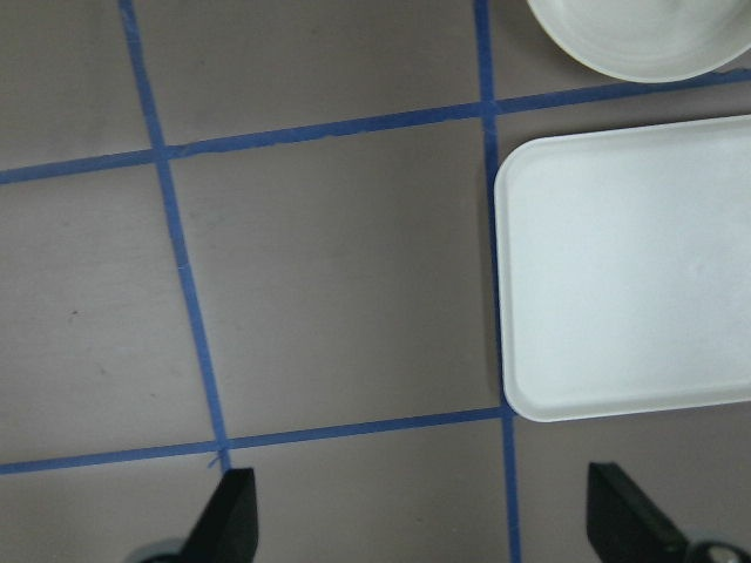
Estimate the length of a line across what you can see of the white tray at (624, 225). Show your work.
Real span ~ 22.5 cm
Opposite edges: (621, 131), (636, 412)
Span in the image = sqrt((636 - 621)**2 + (412 - 131)**2) = 281 px
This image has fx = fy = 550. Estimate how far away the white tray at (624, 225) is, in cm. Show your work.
Distance from the camera = focal length * real span / span in the image = 550 * 22.5 / 281 = 44.0 cm
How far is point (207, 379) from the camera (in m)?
0.443
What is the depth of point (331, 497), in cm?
47.2
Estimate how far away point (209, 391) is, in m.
0.446
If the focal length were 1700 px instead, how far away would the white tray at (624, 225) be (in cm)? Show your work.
Distance from the camera = focal length * real span / span in the image = 1700 * 22.5 / 281 = 136.1 cm
